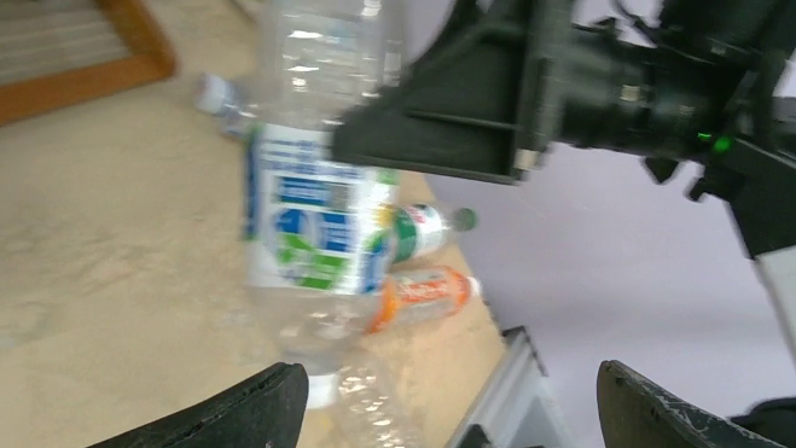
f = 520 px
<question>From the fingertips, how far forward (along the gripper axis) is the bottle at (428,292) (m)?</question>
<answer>0.303 m</answer>
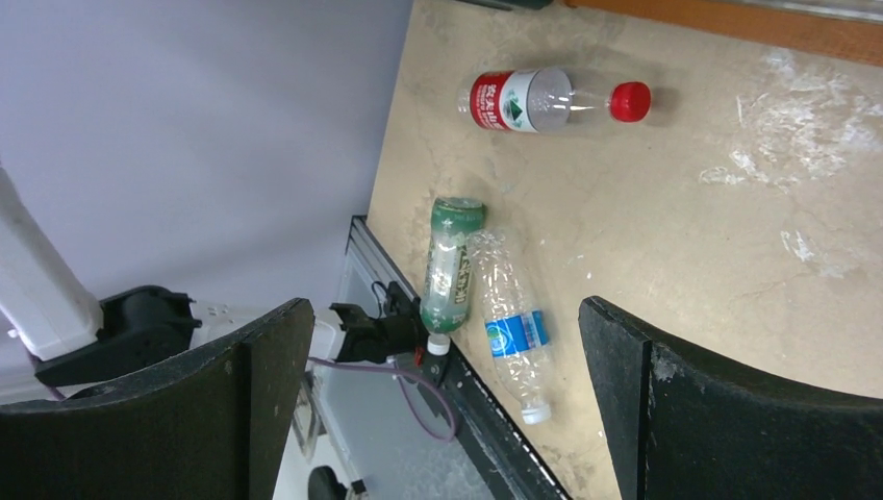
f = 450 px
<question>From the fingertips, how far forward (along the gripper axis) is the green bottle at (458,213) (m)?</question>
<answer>0.305 m</answer>
